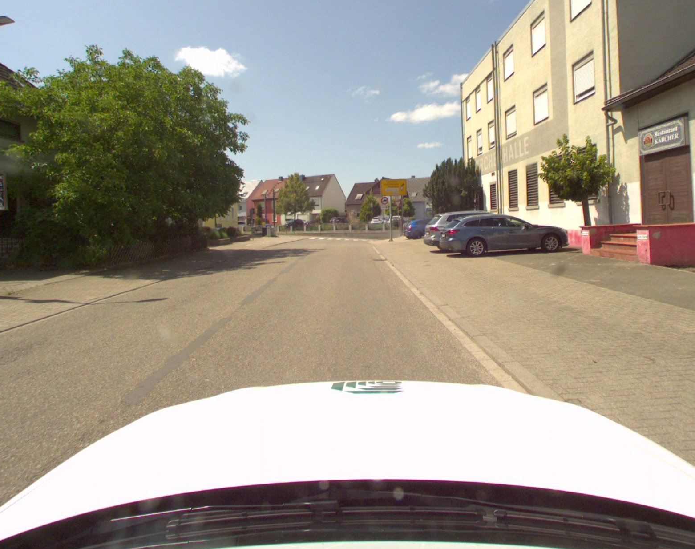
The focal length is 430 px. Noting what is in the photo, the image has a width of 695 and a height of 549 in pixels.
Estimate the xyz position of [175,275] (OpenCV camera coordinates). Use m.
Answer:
(-5.80, -0.04, 14.92)

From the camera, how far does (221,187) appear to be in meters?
21.7

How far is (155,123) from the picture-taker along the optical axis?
692 inches

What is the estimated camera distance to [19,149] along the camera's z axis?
1831 cm

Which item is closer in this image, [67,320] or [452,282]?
[67,320]

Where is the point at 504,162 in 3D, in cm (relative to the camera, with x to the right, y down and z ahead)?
(904, -635, 2385)

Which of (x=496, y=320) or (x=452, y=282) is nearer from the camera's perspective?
(x=496, y=320)

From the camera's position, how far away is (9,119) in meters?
17.7

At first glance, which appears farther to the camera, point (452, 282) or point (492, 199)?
point (492, 199)

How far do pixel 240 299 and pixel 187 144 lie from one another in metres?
13.1

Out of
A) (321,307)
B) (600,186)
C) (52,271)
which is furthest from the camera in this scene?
(52,271)

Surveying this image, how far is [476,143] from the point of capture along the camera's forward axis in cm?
2873

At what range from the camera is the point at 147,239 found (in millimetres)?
19008

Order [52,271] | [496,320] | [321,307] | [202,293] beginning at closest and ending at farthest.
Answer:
[496,320] < [321,307] < [202,293] < [52,271]

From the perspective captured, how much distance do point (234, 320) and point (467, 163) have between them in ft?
82.6

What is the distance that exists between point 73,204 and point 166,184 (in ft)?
10.8

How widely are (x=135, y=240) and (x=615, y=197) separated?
58.9ft

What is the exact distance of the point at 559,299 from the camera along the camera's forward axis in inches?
291

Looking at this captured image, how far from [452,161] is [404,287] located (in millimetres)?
21723

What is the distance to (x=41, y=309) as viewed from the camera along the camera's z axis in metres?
9.31

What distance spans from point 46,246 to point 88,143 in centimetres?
415

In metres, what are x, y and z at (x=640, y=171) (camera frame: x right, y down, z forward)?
(9.12, -3.17, 12.84)

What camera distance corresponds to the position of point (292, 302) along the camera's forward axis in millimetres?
8419
